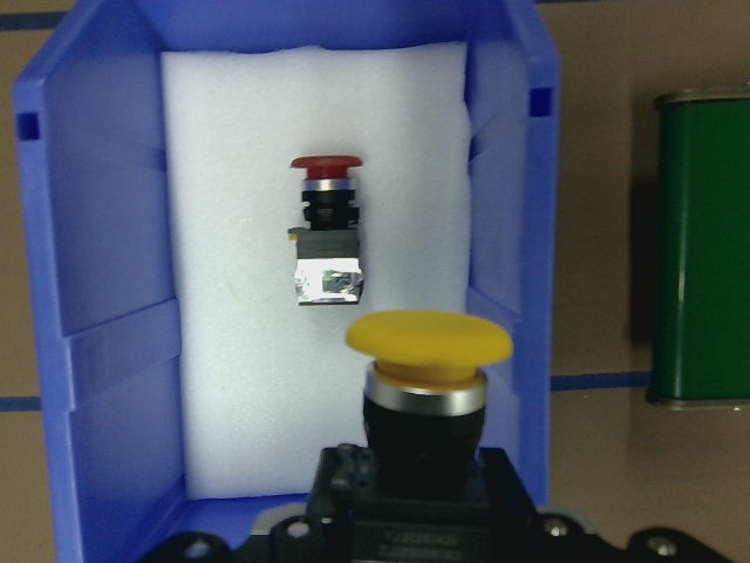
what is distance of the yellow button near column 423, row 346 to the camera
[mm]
Approximately 137 millimeters
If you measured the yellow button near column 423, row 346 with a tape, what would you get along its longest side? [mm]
Approximately 44 millimeters
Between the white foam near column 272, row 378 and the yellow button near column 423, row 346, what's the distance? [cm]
Approximately 20.3 centimeters
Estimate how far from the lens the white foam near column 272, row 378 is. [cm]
Approximately 32.1 centimeters
